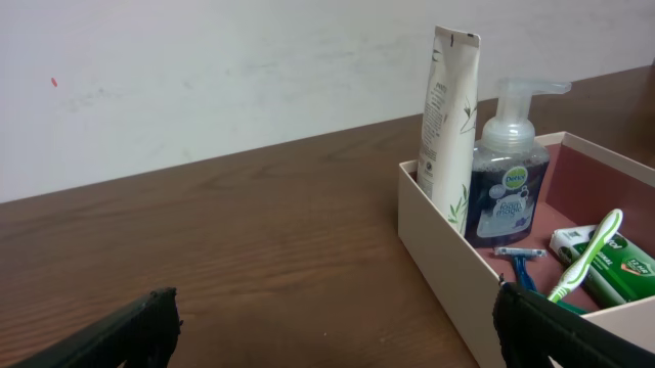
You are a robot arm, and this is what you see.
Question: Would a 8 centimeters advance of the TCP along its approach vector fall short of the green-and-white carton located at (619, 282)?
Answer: Yes

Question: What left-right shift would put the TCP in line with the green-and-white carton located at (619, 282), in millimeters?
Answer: 226 millimeters right

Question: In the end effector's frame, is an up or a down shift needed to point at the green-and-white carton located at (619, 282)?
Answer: Down

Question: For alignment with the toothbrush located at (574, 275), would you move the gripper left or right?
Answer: Right

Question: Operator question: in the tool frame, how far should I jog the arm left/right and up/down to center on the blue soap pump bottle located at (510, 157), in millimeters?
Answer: 157 millimeters right / 34 millimeters down

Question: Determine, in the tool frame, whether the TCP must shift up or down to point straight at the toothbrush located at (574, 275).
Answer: Down

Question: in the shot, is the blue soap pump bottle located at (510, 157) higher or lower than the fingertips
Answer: Higher

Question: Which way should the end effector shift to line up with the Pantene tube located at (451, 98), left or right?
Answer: Right

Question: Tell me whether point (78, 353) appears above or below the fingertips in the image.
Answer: Below

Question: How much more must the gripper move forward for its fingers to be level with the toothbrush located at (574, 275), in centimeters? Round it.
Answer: ~14 centimeters

